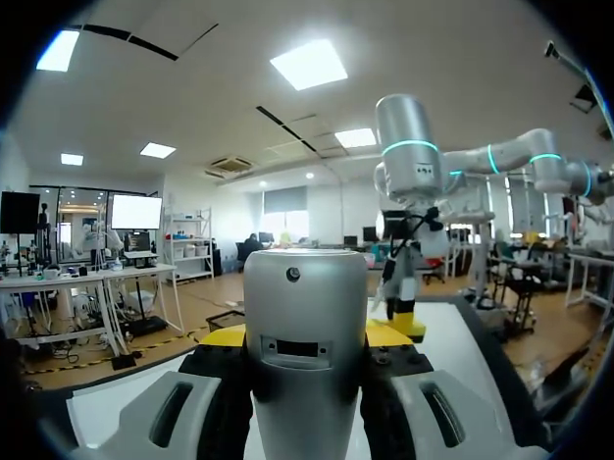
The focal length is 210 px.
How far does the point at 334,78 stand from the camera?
171.2 centimetres

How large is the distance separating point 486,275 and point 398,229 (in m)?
2.333

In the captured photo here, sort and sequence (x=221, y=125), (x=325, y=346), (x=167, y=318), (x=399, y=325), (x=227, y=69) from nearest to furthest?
(x=325, y=346) < (x=399, y=325) < (x=227, y=69) < (x=167, y=318) < (x=221, y=125)

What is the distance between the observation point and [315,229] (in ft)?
17.695

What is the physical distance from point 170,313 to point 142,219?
1.349 m

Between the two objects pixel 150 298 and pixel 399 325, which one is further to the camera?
pixel 150 298

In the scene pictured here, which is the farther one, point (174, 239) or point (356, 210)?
point (356, 210)

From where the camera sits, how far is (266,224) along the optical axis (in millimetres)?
5847

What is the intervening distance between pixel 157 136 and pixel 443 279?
238.46 inches

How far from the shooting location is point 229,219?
552.0 centimetres

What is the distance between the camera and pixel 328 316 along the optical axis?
0.073 m

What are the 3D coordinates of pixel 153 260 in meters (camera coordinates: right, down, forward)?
(-1.603, 0.300, 1.720)

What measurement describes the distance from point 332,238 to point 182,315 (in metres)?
3.899

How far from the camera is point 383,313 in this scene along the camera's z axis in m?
0.589

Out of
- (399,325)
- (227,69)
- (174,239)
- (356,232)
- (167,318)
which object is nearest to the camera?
(399,325)

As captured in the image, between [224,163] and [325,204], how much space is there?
8.849 feet

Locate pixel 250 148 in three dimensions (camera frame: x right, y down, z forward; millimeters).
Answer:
(-1037, -1505, 3526)

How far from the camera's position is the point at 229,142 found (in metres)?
3.179

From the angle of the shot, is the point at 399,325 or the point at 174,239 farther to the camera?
the point at 174,239

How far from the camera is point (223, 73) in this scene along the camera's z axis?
1.537 meters

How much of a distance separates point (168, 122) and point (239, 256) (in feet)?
13.711

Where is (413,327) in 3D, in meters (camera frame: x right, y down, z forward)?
(0.157, 0.142, 0.253)

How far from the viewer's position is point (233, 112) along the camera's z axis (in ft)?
7.578
